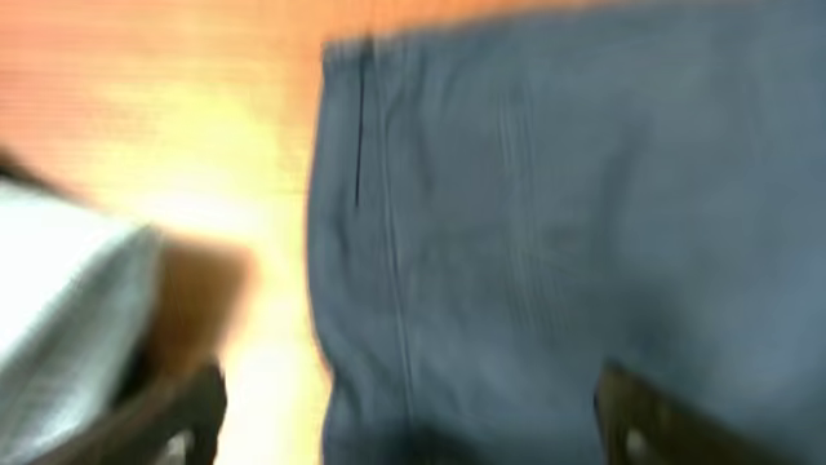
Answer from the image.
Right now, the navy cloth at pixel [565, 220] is 13.1 cm from the gripper tips.
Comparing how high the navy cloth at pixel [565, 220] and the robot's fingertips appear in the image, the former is higher.
